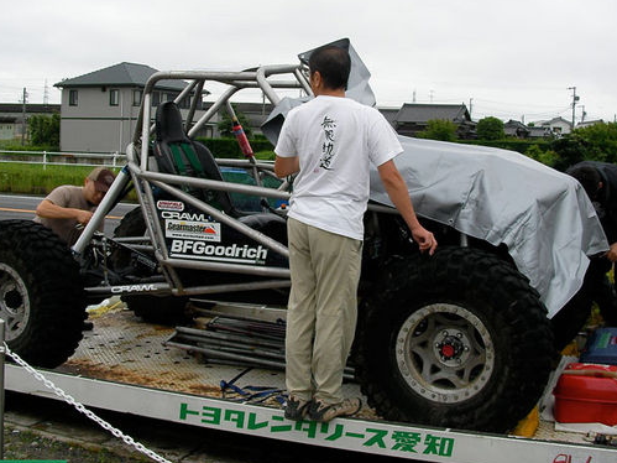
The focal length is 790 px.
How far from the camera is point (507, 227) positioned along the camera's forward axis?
3.86m

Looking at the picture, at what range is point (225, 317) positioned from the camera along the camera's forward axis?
594 centimetres

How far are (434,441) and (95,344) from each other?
9.86 feet

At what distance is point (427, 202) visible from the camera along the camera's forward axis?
4.02m

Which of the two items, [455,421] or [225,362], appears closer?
[455,421]

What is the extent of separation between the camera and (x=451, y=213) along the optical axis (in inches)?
157

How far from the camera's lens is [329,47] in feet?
11.9

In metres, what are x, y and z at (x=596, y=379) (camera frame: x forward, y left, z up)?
(4.08, -1.49, -0.77)

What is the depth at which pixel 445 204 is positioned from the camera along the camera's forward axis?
3.99 metres

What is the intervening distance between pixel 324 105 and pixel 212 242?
1.32 m

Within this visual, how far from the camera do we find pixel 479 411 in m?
3.74

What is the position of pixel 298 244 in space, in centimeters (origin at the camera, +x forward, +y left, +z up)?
(373, 5, -6)

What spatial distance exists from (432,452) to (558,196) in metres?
1.48

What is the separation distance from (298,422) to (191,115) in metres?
2.77

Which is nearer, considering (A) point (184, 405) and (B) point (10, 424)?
(A) point (184, 405)

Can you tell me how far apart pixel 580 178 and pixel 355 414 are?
256cm

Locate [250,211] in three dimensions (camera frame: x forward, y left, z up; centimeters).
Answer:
(592, 44, 15)

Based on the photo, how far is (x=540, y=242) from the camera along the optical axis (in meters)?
3.88

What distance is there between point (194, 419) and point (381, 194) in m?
1.50

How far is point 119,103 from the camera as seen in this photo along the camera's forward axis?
58334 mm
